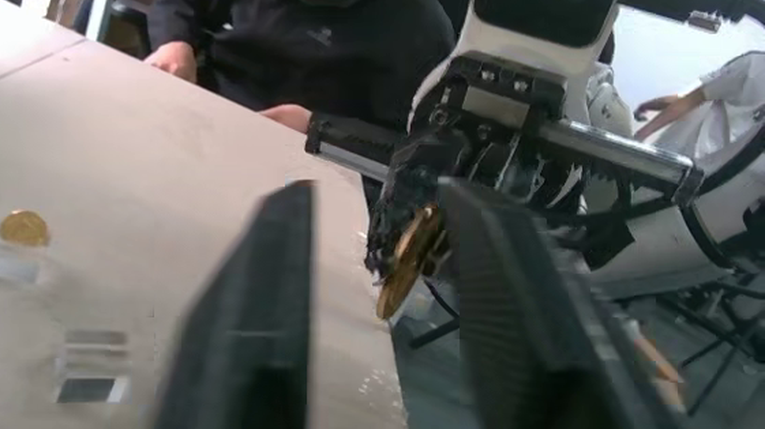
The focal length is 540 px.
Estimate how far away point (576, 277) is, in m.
0.07
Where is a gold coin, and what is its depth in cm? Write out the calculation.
Location: (23, 226)
Edges: (23, 210), (23, 245)
Size in pixels = 245 − 210 = 35 px
Actual size ≈ 2.0 cm
Depth = focal length × actual size ÷ size in pixels = 540 × 2.0 ÷ 35 = 30.9 cm
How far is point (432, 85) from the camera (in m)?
0.19
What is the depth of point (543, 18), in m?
0.17
